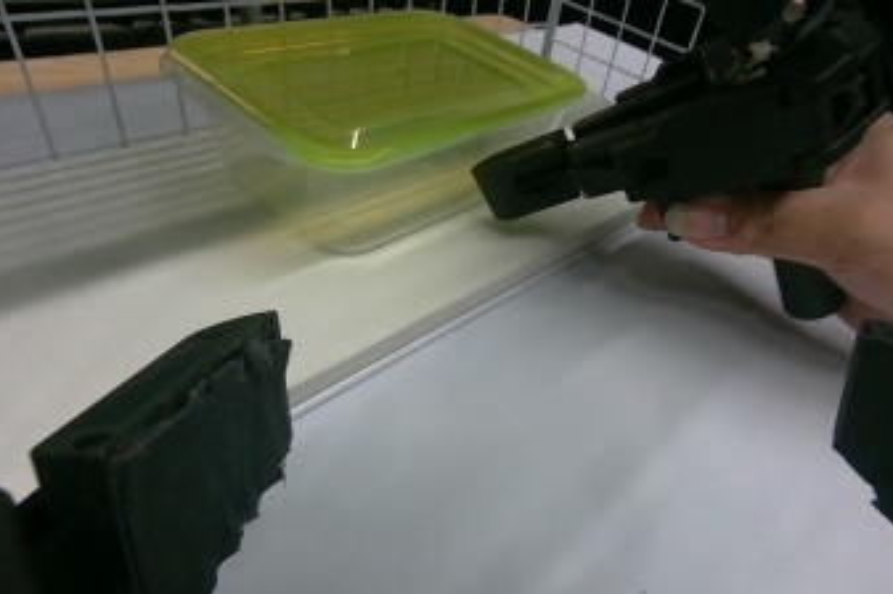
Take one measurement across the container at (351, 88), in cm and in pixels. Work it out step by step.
Actual size ~ 14.0 cm
Edges: (221, 147), (556, 114)
Size in the image = sqrt((556 - 221)**2 + (147 - 114)**2) = 337 px
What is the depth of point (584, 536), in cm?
17.0
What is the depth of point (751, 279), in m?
0.288
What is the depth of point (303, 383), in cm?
17.5
